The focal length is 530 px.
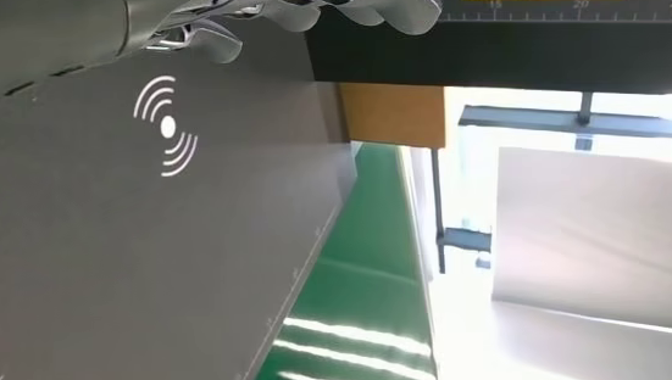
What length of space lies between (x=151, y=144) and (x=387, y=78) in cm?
20.1

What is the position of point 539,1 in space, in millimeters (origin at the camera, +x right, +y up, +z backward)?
(123, 115, -320)

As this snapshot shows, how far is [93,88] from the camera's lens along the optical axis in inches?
8.62

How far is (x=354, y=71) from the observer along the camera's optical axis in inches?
15.92

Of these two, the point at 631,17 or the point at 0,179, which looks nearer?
the point at 0,179

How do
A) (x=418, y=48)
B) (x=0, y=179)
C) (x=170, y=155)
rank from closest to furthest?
1. (x=0, y=179)
2. (x=170, y=155)
3. (x=418, y=48)

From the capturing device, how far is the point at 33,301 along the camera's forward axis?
7.86 inches

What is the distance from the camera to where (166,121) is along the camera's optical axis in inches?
10.48

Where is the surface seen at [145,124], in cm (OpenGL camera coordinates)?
(-9.4, 3.2, -25.2)

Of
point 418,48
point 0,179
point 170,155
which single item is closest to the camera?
point 0,179

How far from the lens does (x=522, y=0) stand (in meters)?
0.323

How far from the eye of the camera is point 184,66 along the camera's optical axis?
0.276m

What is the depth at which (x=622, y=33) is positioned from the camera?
0.314m

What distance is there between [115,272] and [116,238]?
0.053 feet

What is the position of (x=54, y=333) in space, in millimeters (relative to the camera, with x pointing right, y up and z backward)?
(-116, -59, -210)

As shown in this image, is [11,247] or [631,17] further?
[631,17]

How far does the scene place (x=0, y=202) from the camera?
18.3cm

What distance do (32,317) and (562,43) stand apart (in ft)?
1.062

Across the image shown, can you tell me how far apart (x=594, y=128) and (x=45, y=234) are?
288.2 cm

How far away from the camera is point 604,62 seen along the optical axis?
1.080 ft

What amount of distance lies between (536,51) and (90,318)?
30.0cm

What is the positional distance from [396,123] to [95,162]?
33.3cm
